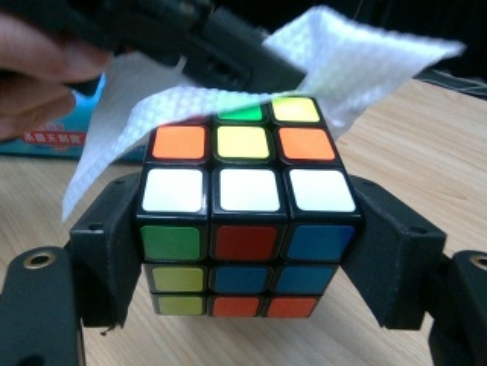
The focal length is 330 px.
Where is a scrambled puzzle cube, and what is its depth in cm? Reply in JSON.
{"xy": [248, 220], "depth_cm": 8.0}
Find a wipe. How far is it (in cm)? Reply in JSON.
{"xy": [358, 58], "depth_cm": 11.6}
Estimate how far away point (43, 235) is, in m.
0.223
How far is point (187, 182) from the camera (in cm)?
8.7
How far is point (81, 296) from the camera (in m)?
0.071
